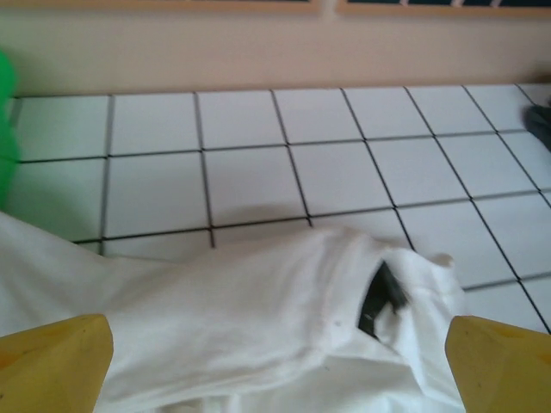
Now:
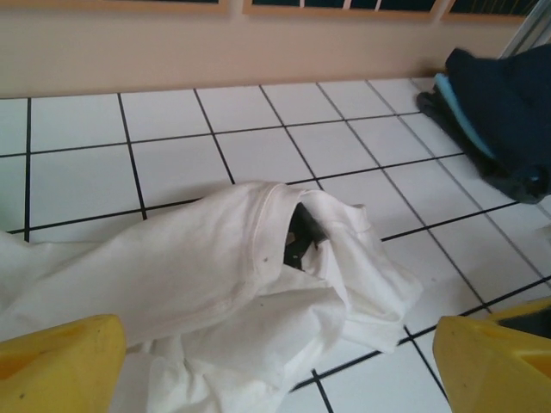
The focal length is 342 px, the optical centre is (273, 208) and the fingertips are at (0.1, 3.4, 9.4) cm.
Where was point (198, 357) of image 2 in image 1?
out of view
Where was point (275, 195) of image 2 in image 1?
[355, 249]
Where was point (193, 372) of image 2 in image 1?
out of view
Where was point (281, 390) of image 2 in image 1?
out of view
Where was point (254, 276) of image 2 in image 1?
[323, 341]
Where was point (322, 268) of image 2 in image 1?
[399, 339]
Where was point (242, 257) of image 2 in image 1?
[312, 316]
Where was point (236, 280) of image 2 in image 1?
[303, 343]
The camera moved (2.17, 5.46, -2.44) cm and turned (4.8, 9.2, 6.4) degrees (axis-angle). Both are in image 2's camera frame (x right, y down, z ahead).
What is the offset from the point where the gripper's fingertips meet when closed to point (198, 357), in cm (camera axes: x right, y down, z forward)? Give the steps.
In image 1: out of view, so can't triangulate
Depth ≈ 22.7 cm
Right of the camera ≈ -5.1 cm
Down from the camera ≈ 10.0 cm
From the fingertips = (right, down, depth) − fingertips = (-5.1, 10.0, 22.7) − (0.1, 3.4, 9.4) = (-5.2, 6.6, 13.3) cm
Is that point where the fingertips would close? no
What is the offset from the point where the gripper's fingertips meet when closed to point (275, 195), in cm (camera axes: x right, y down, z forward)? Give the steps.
In image 1: (355, 249)
Lens distortion: small
With the camera's turn undone = (355, 249) rotated by (-4.8, -9.2, -6.4) degrees = (305, 271)
Shift in y = 271 − 195 = 76 px
Pixels from centre = 271 − 208 = 63 px
Depth = (focal length × move down − pixels from centre × move ahead) / shift = (342 × 5.46 − 63 × (-2.44)) / 76 = (1867.32 − (-153.72)) / 76 = 2021.04 / 76 = 26.6 cm
Right of the camera = (x − centre x) × depth / focal length = (275 − 273) × 26.6 / 342 = 0.2 cm
Down from the camera = (y − centre y) × depth / focal length = (195 − 208) × 26.6 / 342 = -1.0 cm
From the fingertips = (right, down, depth) − fingertips = (0.2, -1.0, 26.6) − (0.1, 3.4, 9.4) = (0.1, -4.4, 17.2) cm
Is that point where the fingertips would close? no
